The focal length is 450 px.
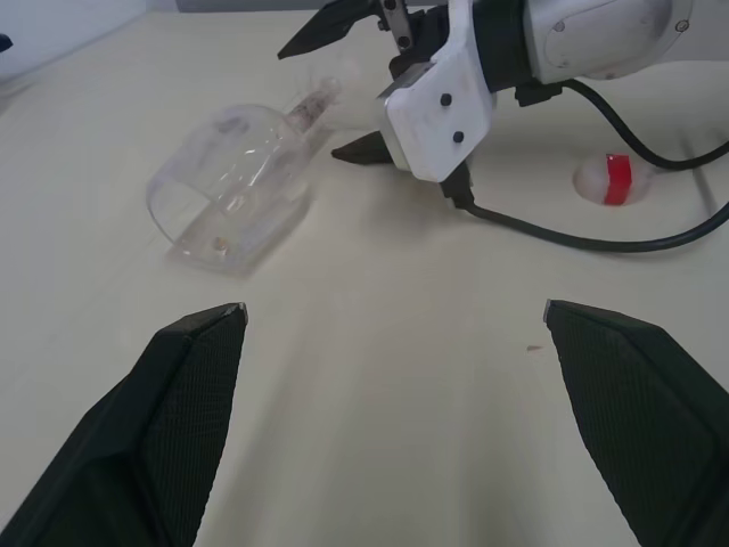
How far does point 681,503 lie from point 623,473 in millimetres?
13

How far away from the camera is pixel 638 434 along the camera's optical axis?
7.0 cm

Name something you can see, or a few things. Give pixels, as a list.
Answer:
- glass [229,188]

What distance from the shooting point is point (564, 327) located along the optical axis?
0.312 feet

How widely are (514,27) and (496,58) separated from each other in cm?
1.5

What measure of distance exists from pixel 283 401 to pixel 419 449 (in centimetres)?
6.1

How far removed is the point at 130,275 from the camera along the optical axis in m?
0.265

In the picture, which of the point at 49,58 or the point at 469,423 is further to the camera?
the point at 49,58

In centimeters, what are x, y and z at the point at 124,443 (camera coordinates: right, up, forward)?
(-3.1, -2.2, 5.7)

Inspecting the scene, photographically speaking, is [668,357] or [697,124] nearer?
[668,357]

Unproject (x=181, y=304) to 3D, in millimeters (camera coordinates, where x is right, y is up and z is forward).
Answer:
(-100, -17, 244)

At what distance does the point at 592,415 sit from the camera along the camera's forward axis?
0.083 m

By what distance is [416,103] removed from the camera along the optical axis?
191 millimetres

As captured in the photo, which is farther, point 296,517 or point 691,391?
point 296,517

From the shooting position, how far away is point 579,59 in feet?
0.706

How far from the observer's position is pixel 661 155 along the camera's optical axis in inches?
10.87

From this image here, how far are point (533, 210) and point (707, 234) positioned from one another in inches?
3.30

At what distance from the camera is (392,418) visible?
182 mm
